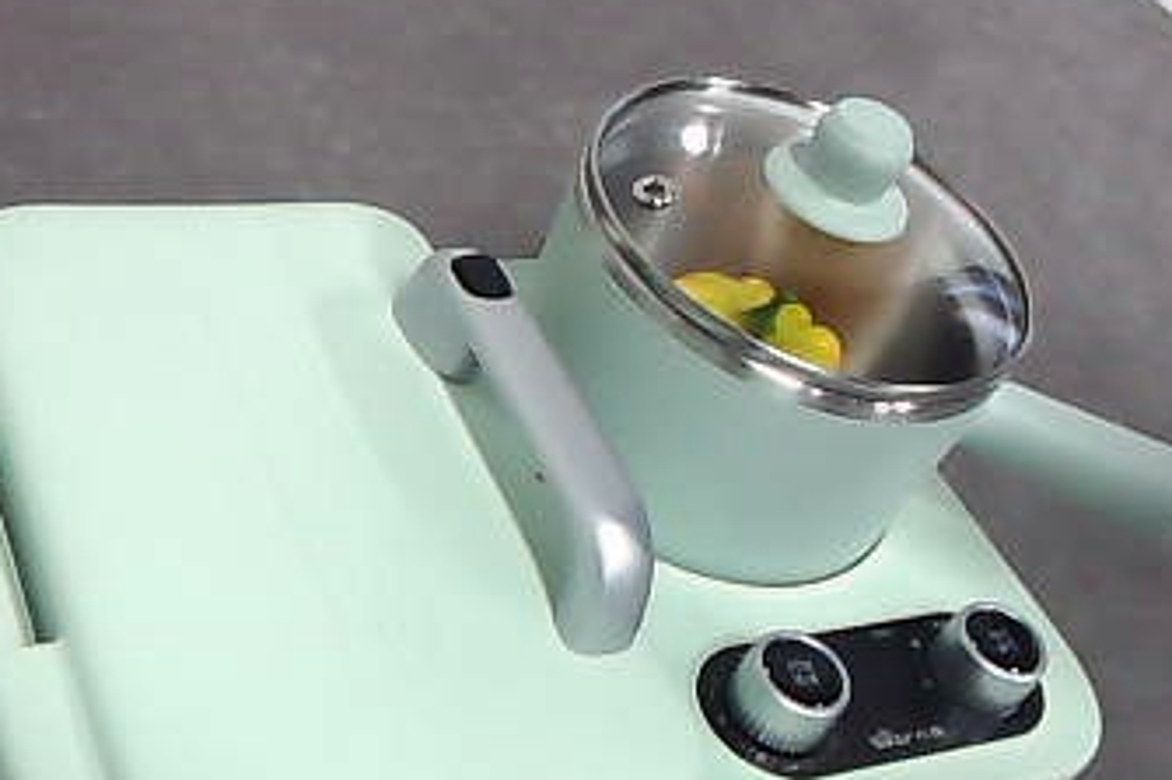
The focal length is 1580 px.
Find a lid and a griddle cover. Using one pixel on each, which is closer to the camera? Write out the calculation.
Lid: at (809, 243), depth ≈ 49.7 cm
Griddle cover: at (236, 494), depth ≈ 44.4 cm
Depths: 44.4 < 49.7
Closer: griddle cover
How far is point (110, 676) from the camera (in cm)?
39.6
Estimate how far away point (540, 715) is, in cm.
42.1
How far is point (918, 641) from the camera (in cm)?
52.8
